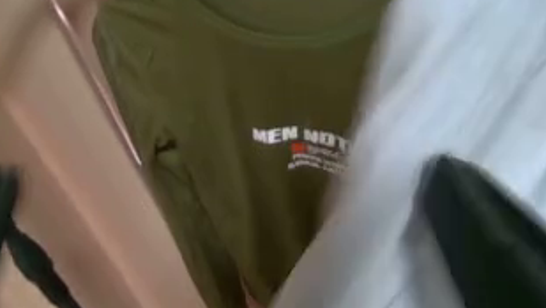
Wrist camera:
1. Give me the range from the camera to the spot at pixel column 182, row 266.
34.7 inches
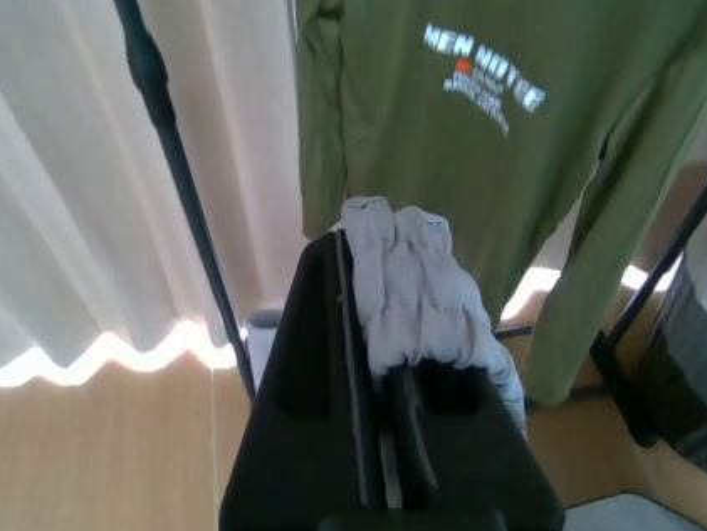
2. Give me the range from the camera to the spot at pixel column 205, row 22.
25.2 inches
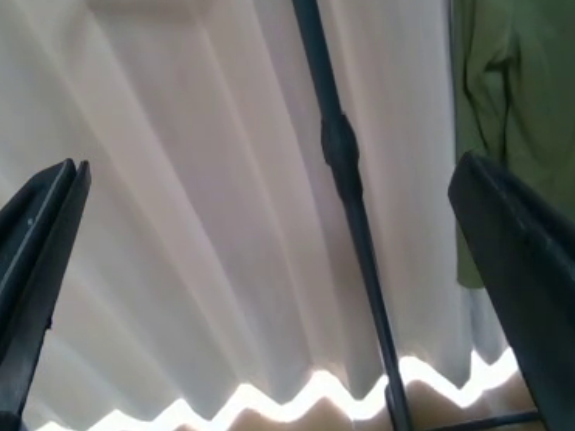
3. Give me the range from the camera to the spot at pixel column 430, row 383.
44.5 inches
